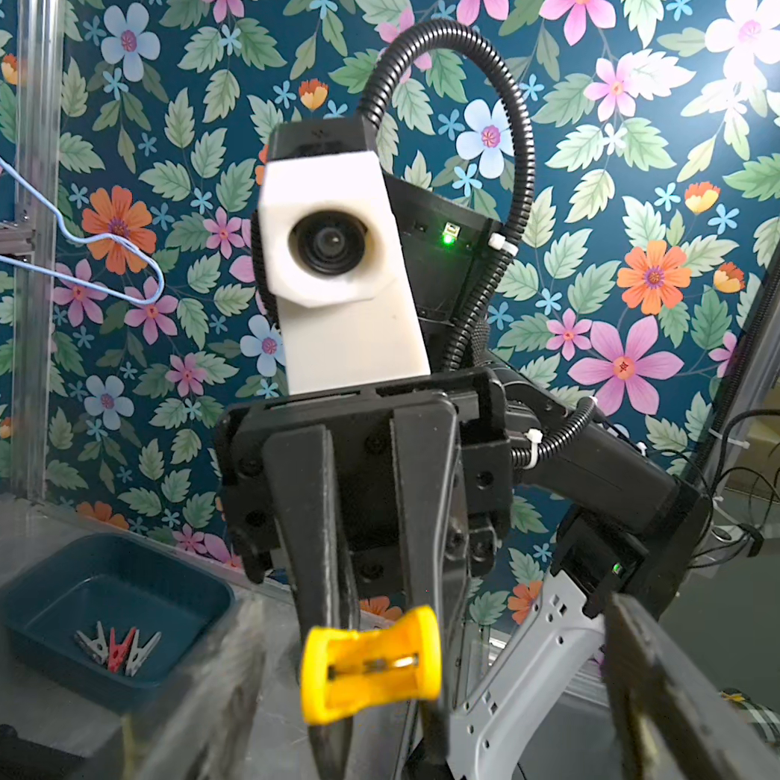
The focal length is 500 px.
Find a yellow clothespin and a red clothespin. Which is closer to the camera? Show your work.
Yellow clothespin: at (339, 661), depth ≈ 9.7 cm
Red clothespin: at (115, 646), depth ≈ 63.0 cm
Depths: 9.7 < 63.0
Answer: yellow clothespin
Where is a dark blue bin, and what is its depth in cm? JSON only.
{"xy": [110, 581], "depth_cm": 70.9}
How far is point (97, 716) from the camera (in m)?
0.558
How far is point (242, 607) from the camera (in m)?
0.087
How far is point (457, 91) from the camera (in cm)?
60.8
